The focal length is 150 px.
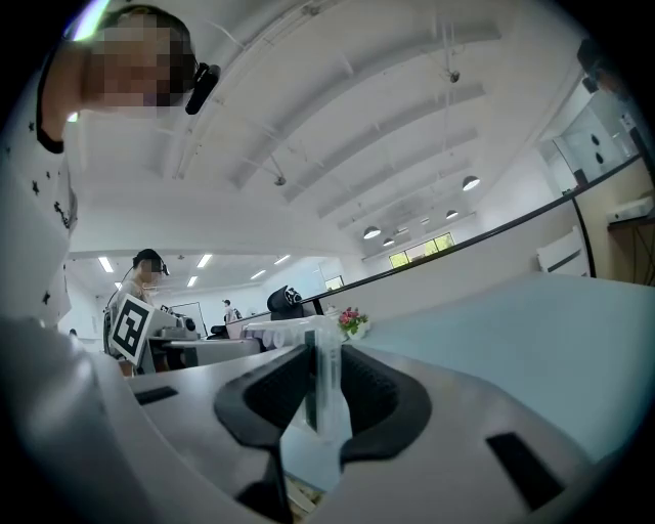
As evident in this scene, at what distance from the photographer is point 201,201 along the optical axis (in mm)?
2074

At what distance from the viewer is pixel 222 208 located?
240.1 cm

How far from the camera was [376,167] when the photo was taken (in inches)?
140.23

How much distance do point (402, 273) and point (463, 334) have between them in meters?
0.444

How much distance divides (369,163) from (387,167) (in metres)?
0.669

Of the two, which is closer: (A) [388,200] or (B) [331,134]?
(B) [331,134]

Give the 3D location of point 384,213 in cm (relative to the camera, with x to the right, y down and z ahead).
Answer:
(220.1, -207.3, 564.7)

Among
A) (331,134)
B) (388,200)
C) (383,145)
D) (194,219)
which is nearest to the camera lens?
(194,219)

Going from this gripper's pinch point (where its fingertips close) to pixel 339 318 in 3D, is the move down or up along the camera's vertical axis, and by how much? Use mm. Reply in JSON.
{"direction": "down", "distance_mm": 191}

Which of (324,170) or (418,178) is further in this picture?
(418,178)

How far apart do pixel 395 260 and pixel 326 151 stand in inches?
176.53

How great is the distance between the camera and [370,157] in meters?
3.152

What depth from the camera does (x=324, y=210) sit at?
4.734 metres

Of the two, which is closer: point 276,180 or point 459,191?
point 276,180

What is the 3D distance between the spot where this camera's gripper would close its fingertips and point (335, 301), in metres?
0.905

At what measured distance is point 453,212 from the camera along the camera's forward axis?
15.366 ft

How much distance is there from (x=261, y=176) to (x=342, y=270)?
147.20 inches

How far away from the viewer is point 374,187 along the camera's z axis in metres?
4.074

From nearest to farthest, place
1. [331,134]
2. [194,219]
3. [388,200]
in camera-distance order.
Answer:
[194,219] < [331,134] < [388,200]

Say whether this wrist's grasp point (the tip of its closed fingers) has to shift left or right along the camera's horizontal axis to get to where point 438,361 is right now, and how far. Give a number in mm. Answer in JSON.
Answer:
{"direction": "right", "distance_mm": 290}

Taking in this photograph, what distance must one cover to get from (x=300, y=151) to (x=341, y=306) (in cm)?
299.4

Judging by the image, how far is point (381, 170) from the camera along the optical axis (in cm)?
374.8

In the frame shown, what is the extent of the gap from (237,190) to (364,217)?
165.80 inches

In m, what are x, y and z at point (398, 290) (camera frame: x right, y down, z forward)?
(0.379, 0.126, 0.780)

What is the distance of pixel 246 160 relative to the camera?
71.12 inches

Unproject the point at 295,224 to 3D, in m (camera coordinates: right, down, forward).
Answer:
(-0.847, -1.097, 3.918)

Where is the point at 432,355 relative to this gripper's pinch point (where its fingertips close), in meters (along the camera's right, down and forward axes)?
(0.297, 0.194, 0.240)
